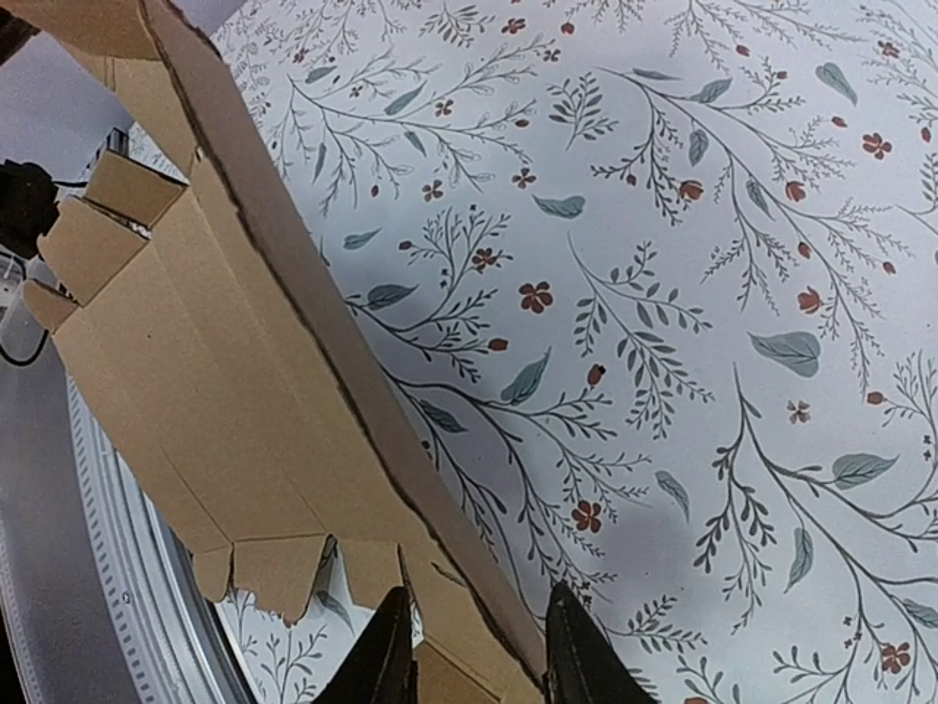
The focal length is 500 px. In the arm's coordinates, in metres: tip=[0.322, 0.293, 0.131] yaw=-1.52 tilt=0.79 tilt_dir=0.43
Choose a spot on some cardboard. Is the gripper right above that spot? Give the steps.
Cardboard: at (210, 343)
Spot straight below the gripper: (575, 542)
Error right in the picture ≈ -0.141 m
Error up in the picture ≈ 0.086 m
Picture right, in the arm's axes = (cos(yaw), sin(yaw)) = (cos(-1.52), sin(-1.52)) = (0.051, -0.999)
Picture up, in the arm's axes = (-sin(yaw), cos(yaw)) = (0.999, 0.051)
Move = error right · picture right + error up · picture up = -0.141 · (0.051, -0.999) + 0.086 · (0.999, 0.051) = (0.079, 0.145) m
New position = tip + move = (0.322, 0.293) + (0.079, 0.145) = (0.401, 0.438) m
Length of the move = √(0.079² + 0.145²) = 0.165 m
Lined up (within 0.02 m)? 0.165 ≥ 0.02, so no
